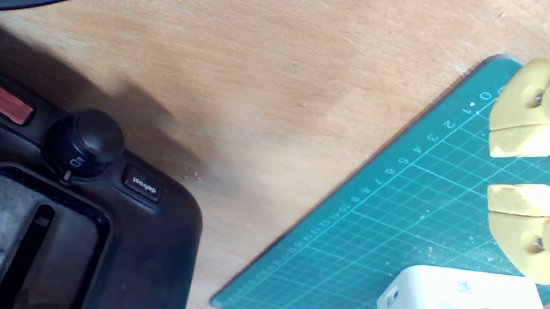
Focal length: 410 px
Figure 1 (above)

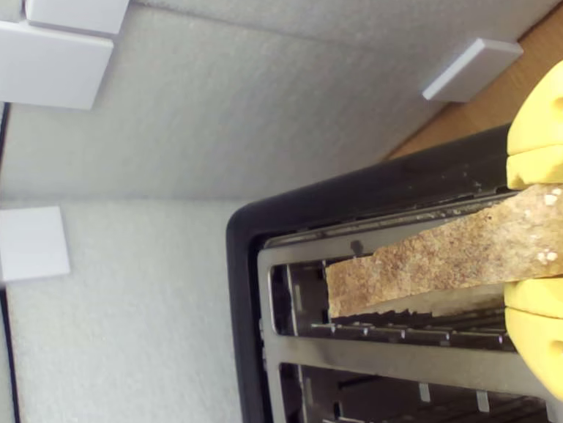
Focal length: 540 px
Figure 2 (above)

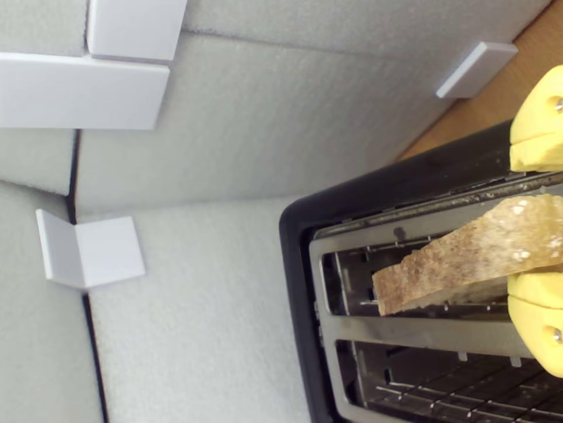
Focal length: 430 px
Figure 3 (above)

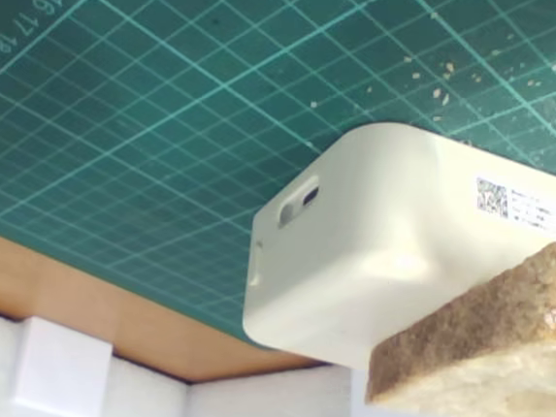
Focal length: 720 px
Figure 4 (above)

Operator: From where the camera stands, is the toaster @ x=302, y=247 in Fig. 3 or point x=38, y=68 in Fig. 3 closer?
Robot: Point x=38, y=68 in Fig. 3
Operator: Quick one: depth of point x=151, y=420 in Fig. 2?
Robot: Roughly 0.428 meters
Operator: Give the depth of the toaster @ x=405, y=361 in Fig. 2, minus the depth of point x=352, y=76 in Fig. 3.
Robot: -0.102 meters
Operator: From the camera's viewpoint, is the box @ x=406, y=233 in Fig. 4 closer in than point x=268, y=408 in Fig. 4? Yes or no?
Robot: Yes
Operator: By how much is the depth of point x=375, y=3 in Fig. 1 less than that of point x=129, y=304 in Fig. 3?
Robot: 0.174 meters
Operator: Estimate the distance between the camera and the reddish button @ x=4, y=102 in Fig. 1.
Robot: Roughly 0.226 meters
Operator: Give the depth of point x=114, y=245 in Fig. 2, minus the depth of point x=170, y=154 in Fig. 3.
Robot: 0.075 meters
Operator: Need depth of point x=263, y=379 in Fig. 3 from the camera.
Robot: Roughly 0.424 meters
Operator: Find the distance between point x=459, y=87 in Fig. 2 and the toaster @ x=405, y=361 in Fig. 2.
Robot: Roughly 0.309 meters
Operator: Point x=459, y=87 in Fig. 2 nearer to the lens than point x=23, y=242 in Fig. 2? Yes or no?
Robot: No
